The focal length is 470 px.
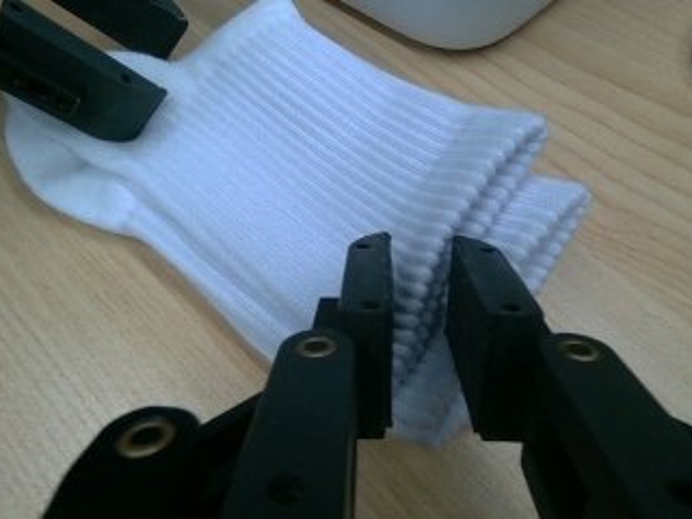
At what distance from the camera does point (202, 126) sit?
151mm

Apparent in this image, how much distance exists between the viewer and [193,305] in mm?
127

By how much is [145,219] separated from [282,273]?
0.043 m

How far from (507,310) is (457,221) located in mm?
38

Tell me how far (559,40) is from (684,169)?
71 millimetres

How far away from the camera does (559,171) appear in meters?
0.148

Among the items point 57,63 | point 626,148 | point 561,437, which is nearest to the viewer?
point 561,437

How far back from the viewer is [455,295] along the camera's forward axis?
0.092 meters

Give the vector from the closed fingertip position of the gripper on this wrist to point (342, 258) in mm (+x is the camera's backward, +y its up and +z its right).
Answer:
(-6, 7, -18)

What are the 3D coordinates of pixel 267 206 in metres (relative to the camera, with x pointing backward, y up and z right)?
(-0.130, 0.014, -0.021)

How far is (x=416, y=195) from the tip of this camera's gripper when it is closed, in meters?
0.025

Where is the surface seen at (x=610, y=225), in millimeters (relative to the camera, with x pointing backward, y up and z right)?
(-137, 10, 81)

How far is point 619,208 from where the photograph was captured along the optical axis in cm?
13.9

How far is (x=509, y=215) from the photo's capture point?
11.8 cm

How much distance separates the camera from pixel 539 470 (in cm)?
6.6

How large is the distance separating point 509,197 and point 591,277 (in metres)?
0.036

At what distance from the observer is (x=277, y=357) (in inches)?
2.67

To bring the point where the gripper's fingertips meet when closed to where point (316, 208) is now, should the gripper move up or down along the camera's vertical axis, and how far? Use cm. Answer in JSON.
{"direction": "up", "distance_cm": 2.0}

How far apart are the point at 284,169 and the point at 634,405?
10.8 centimetres

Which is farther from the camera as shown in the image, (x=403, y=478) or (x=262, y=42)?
(x=262, y=42)

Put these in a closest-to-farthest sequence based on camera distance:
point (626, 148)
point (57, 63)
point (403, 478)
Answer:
1. point (403, 478)
2. point (57, 63)
3. point (626, 148)

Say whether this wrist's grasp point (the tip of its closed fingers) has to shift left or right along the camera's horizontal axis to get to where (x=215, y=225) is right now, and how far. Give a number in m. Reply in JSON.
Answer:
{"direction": "left", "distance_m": 0.052}

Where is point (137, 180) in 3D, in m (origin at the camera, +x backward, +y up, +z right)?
(-0.138, 0.022, -0.059)

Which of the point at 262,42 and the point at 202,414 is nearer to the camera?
the point at 202,414

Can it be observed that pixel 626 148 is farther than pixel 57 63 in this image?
Yes

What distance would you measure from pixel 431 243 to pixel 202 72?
0.346 ft

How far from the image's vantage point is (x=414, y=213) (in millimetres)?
117
